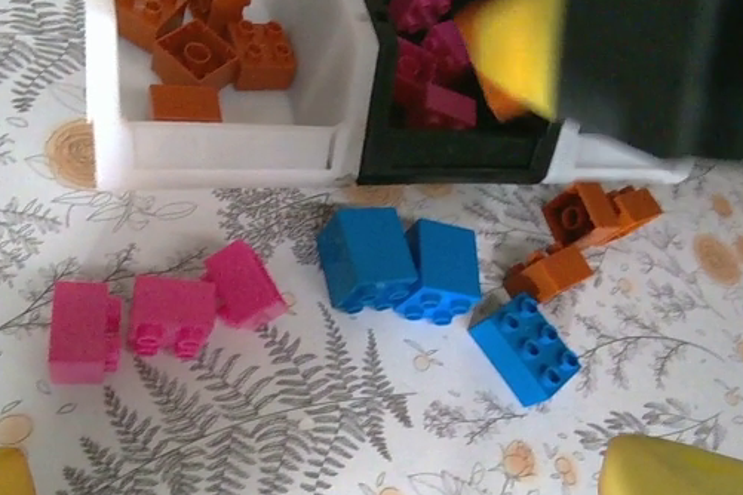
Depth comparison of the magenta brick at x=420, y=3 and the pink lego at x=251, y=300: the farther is the magenta brick.
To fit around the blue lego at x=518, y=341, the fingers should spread 4.6 centimeters.
